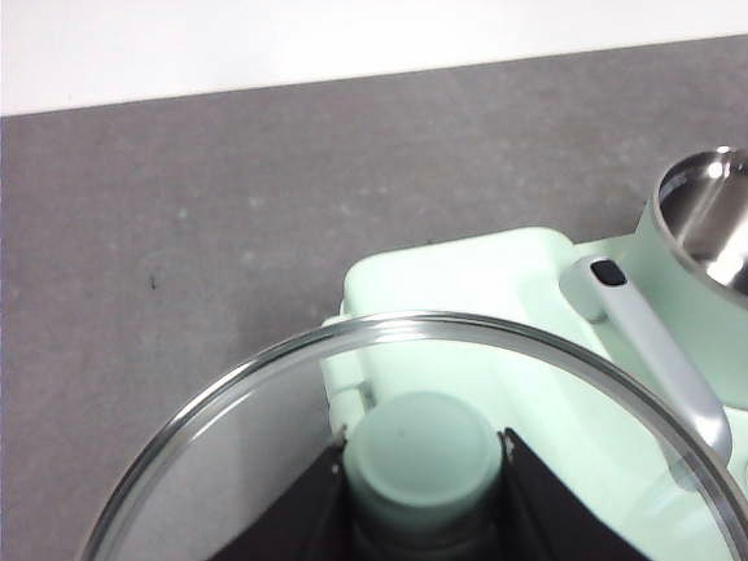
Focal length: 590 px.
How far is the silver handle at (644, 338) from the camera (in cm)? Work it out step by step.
Real size ≈ 12.2 cm
Opposite edges: (574, 265), (729, 425)
Size in the image = sqrt((729 - 574)^2 + (425 - 265)^2) = 223 px
Depth = focal length * real size / size in the image = 590 * 12.2 / 223 = 32.3 cm
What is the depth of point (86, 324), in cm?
44.8
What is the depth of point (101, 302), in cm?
46.3
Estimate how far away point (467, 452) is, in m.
0.109
